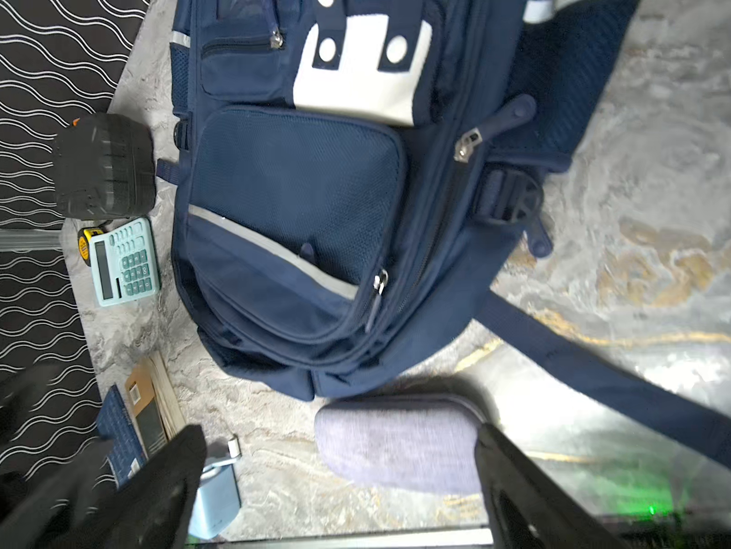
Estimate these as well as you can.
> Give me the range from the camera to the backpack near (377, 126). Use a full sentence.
The range from the camera to the backpack near (377, 126) is 19.3 centimeters.
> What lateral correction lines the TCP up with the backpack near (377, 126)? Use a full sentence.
Centering the tool tip on the backpack near (377, 126) calls for a sideways translation of 2.0 centimeters right.
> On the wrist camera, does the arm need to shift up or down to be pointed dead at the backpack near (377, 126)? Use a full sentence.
To face the backpack near (377, 126) head-on, the arm should shift in its camera frame up.
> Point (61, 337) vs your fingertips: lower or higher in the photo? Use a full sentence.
In the photo, point (61, 337) appears higher than the fingertips.
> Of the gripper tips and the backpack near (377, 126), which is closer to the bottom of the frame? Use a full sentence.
The gripper tips are nearer the bottom of the frame than the backpack near (377, 126).
